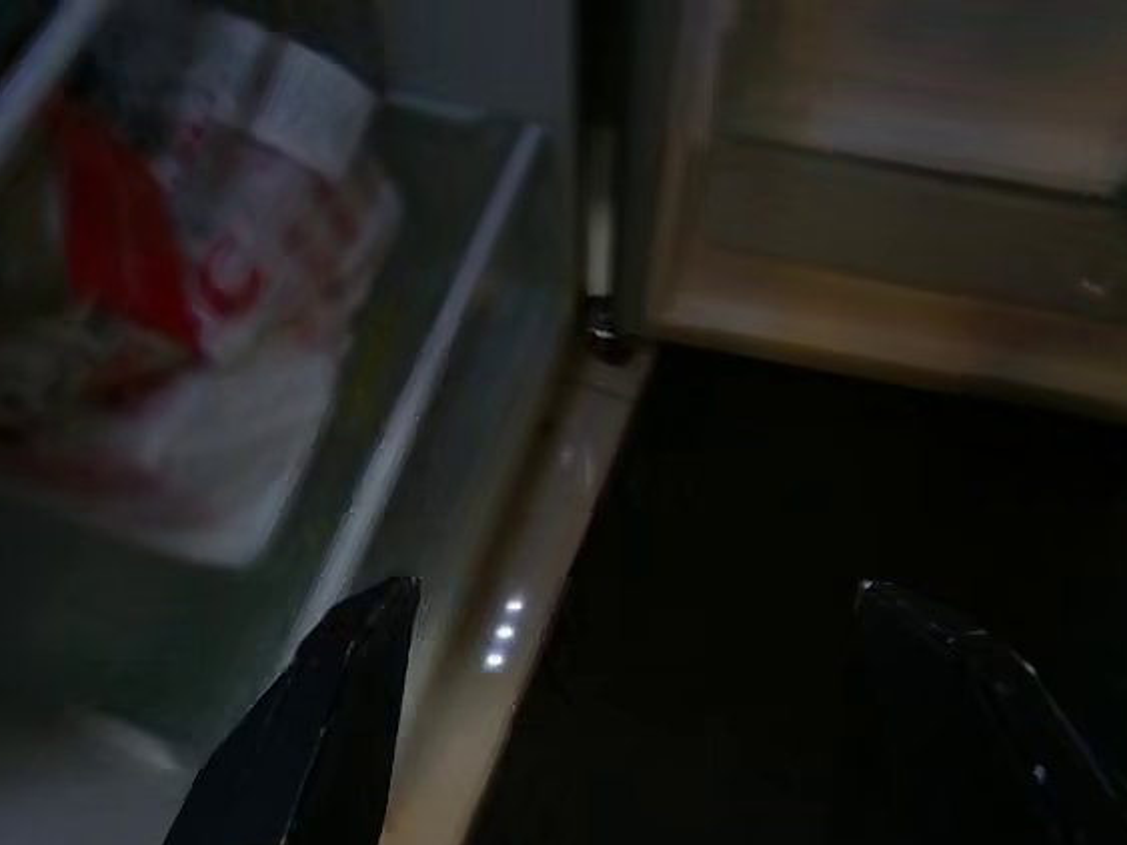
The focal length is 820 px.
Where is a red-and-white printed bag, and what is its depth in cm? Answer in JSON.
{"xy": [127, 301], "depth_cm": 37.0}
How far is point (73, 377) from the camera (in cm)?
38.4
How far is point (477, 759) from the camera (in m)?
0.700
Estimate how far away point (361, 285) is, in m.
0.494
